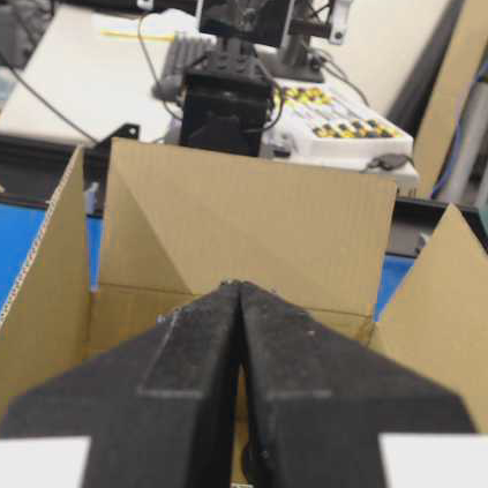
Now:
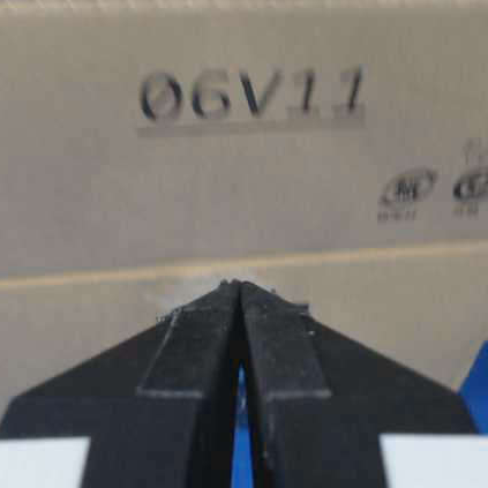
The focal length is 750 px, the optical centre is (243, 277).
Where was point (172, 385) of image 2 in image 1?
on the gripper
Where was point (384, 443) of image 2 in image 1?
on the gripper
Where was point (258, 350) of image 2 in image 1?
on the gripper
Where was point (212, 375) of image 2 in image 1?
on the gripper
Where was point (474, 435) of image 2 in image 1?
on the gripper
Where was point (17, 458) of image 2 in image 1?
on the gripper
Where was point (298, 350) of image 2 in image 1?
on the gripper
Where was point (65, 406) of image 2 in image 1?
on the gripper
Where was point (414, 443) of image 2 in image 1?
on the gripper
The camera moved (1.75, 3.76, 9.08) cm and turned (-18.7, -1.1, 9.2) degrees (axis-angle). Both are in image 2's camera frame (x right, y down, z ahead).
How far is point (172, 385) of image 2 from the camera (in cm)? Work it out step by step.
Match in image 1: it moves with the camera, so can't triangulate
Depth ~ 10.1 cm
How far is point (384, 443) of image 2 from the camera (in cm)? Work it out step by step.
Match in image 1: it moves with the camera, so can't triangulate
Depth ~ 8.3 cm
